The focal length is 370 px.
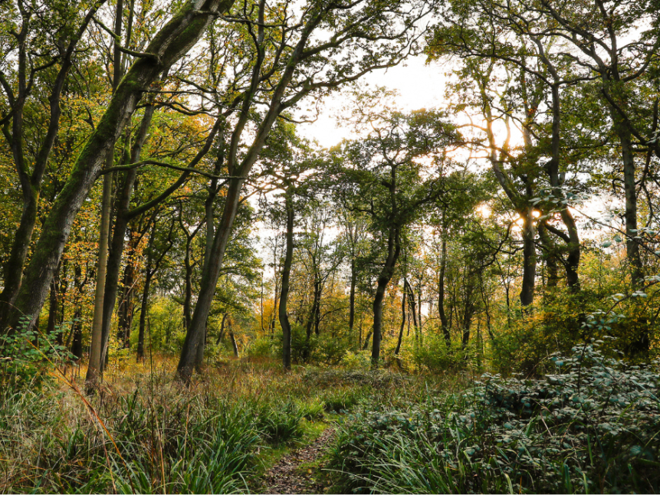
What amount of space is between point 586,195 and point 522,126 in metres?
12.4

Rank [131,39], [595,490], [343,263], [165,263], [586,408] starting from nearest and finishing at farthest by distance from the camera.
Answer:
1. [595,490]
2. [586,408]
3. [131,39]
4. [165,263]
5. [343,263]

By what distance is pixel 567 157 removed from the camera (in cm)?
1252

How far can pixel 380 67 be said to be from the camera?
388 inches

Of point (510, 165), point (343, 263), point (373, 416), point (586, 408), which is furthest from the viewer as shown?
point (343, 263)

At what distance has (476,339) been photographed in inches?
676

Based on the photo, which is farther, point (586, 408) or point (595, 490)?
point (586, 408)

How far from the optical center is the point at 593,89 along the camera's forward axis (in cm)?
1012

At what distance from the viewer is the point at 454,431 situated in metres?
3.57

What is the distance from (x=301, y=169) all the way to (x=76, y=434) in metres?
11.4

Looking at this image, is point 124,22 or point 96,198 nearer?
point 124,22

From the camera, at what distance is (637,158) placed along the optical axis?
12.8 meters

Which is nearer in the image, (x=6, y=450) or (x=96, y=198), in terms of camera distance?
(x=6, y=450)

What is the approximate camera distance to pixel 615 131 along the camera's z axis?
933 cm

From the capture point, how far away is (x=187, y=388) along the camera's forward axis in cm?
501

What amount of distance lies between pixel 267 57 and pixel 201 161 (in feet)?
14.9

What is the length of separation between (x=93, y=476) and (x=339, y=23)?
980 centimetres

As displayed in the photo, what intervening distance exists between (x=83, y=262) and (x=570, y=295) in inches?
614

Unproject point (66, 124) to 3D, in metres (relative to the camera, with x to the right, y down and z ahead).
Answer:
(-8.85, -4.11, 12.00)

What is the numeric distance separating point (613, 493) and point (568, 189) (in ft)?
6.55

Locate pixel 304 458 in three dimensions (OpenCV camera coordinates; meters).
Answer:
(-0.34, 2.72, 4.80)

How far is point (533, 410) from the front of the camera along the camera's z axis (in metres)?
3.78

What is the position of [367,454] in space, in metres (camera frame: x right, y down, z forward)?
(0.36, 2.05, 3.73)
